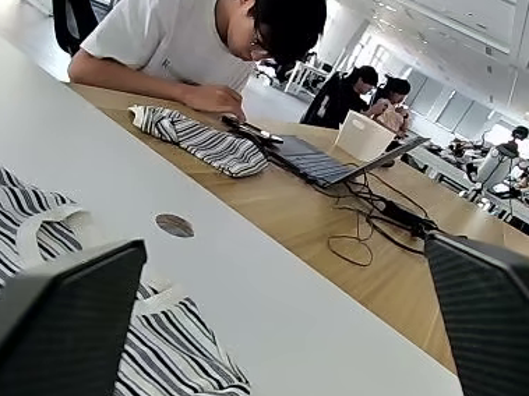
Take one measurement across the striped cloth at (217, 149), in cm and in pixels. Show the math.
True size ≈ 24.0 cm
Edge pixels: (133, 115), (264, 168)
Apparent size = sqrt((264 - 133)^2 + (168 - 115)^2) = 141 px
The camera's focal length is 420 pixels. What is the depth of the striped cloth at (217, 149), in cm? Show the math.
Distance = focal length * true size / apparent size = 420 * 24.0 / 141 = 71.5 cm
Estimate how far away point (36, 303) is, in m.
0.06
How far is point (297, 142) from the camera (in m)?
1.09
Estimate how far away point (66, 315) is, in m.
0.07
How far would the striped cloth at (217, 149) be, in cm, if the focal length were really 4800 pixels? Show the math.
Distance = focal length * true size / apparent size = 4800 * 24.0 / 141 = 817.0 cm
